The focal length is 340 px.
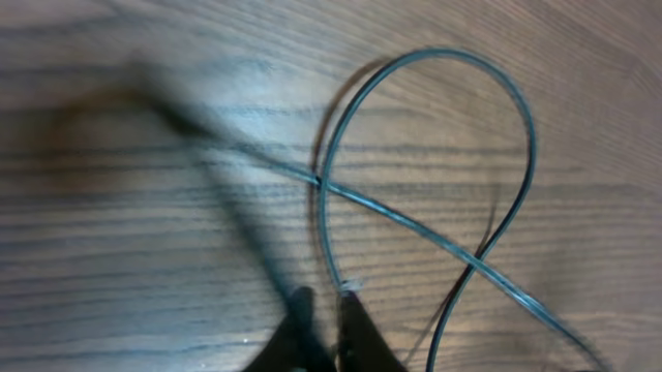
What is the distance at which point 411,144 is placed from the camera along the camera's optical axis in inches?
7.17

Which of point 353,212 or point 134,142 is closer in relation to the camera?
point 134,142

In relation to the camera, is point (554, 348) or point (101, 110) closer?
point (101, 110)

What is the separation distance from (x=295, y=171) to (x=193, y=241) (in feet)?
0.172

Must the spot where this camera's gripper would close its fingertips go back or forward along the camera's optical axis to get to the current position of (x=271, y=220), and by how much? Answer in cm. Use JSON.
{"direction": "forward", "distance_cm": 5.7}

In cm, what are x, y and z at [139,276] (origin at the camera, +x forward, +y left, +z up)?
(13.0, 7.5, -3.5)

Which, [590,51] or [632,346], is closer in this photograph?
[590,51]

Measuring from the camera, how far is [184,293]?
139mm

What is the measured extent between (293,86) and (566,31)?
208mm

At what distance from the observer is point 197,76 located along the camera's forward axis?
0.431 ft

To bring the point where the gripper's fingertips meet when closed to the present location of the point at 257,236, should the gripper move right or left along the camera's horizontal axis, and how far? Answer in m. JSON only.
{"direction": "left", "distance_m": 0.032}

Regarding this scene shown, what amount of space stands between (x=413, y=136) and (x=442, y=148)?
0.073 ft

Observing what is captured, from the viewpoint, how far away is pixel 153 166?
12.8 centimetres

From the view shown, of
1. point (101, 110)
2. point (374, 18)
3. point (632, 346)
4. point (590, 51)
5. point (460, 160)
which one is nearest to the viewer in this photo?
point (101, 110)

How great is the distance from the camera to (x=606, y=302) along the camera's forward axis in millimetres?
304

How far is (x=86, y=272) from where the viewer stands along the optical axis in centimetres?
12.2

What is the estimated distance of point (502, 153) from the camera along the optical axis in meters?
0.216

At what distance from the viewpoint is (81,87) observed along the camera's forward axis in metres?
0.115

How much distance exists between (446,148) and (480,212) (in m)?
0.052

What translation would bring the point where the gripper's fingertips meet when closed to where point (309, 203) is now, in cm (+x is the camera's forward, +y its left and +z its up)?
(6.4, 1.0, 2.6)

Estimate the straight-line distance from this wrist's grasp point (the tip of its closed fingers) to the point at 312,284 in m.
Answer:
0.072

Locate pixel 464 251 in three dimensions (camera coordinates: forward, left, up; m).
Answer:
(0.210, -0.083, -0.041)

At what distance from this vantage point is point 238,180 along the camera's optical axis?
0.470 feet

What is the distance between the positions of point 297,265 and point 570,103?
0.230m

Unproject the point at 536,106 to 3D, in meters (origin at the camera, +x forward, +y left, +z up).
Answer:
(0.226, -0.139, 0.054)

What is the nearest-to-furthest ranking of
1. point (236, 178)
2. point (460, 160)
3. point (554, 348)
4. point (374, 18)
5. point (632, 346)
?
point (236, 178), point (374, 18), point (460, 160), point (554, 348), point (632, 346)

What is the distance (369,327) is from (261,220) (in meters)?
0.091
